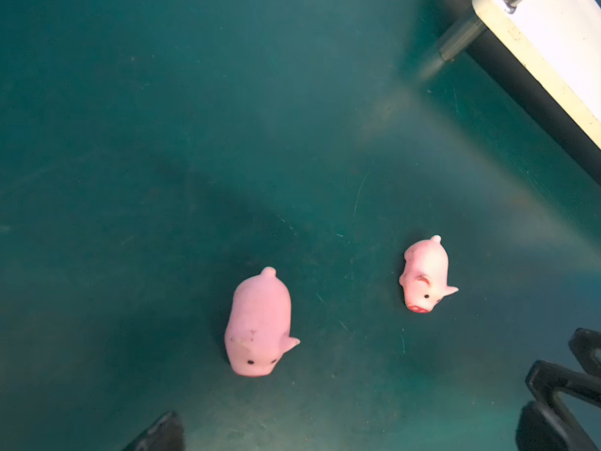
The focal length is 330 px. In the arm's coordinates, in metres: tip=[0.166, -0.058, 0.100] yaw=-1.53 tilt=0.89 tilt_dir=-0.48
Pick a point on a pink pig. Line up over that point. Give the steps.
Pink pig: at (258, 341)
Going straight down, the gripper lands at: (248, 380)
Error right in the image ≈ -0.004 m
Error up in the image ≈ 0.018 m
Image right, in the arm's axes = (cos(yaw), sin(yaw)) = (cos(-1.53), sin(-1.53)) = (0.041, -0.999)
Image up, in the arm's axes = (-sin(yaw), cos(yaw)) = (0.999, 0.041)
Move = error right × image right + error up × image up = -0.004 × (0.041, -0.999) + 0.018 × (0.999, 0.041) = (0.018, 0.005) m
Target = tip + move = (0.166, -0.058) + (0.018, 0.005) = (0.184, -0.053) m
Distance to move = √(0.018² + 0.005²) = 0.019 m
Lined up already (within 0.02 m)? 0.019 < 0.02, so yes
